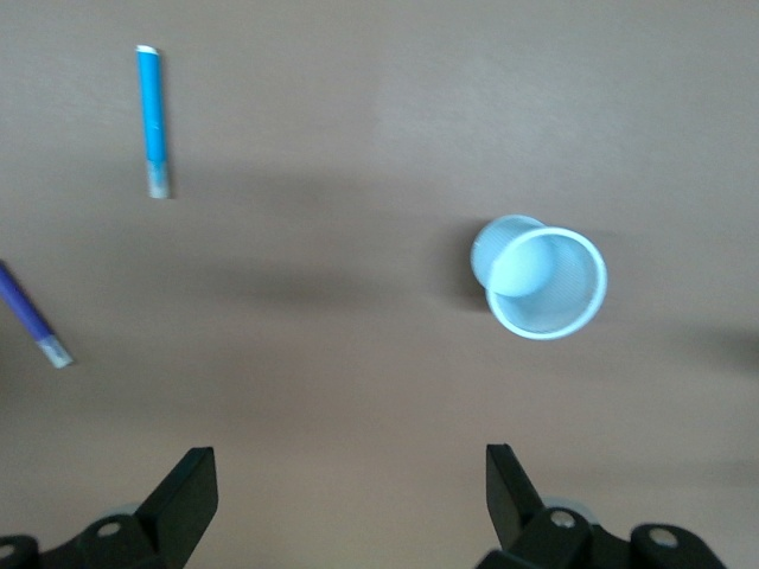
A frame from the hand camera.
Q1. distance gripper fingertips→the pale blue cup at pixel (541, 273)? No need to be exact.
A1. Estimated at 33 centimetres.

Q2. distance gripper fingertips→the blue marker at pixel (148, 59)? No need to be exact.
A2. Estimated at 40 centimetres.

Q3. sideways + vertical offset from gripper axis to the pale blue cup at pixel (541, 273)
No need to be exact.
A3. The gripper should go 17 centimetres right and 4 centimetres up.

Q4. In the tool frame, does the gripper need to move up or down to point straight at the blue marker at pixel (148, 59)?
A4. To aim directly at the blue marker at pixel (148, 59), the end effector must shift, in its own frame, up.

